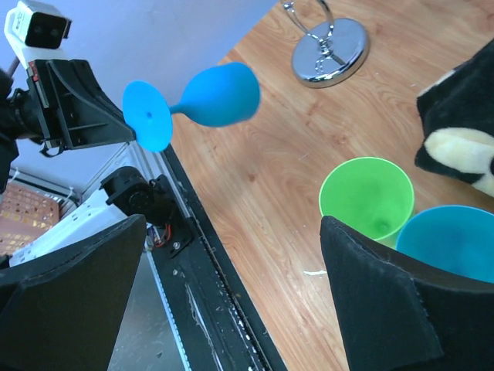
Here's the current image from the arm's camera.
Prompt: Could you check whether the gripper is right or left of the blue cup at pixel (450, 237) in this image?
Response: left

Prompt: Is advancing the gripper 4.4in enough to take its fingertips past the blue cup at pixel (450, 237)?
Response: yep

Prompt: Could you work out how the green cup at pixel (367, 192) must move to reach the blue cup at pixel (450, 237), in terms of the camera's left/right, up/down and forward/back? (in inches)
Response: 1.8in right / 1.5in down / 2.6in back

